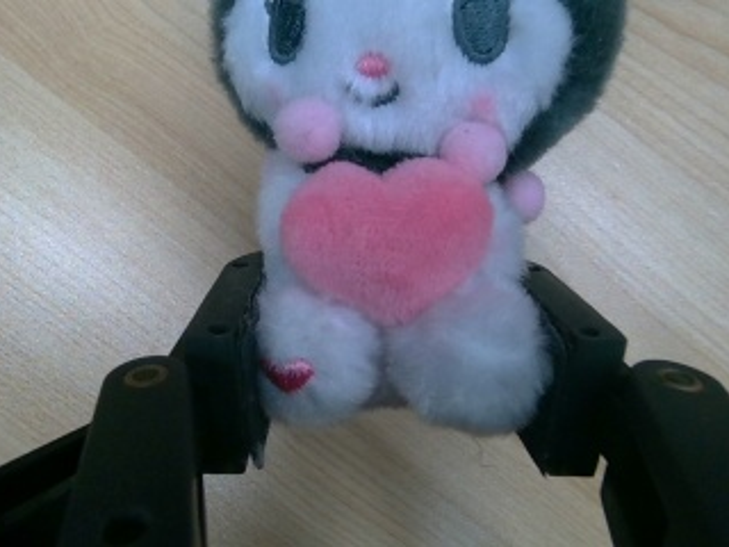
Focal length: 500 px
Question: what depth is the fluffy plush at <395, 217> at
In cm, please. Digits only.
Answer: 6

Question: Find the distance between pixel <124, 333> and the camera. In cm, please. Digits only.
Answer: 13

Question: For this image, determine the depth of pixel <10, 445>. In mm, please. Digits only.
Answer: 129

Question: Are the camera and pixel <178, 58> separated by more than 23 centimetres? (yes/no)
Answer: no

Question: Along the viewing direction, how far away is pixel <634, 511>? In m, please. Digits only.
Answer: 0.06

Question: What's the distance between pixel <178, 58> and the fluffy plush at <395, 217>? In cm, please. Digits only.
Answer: 11

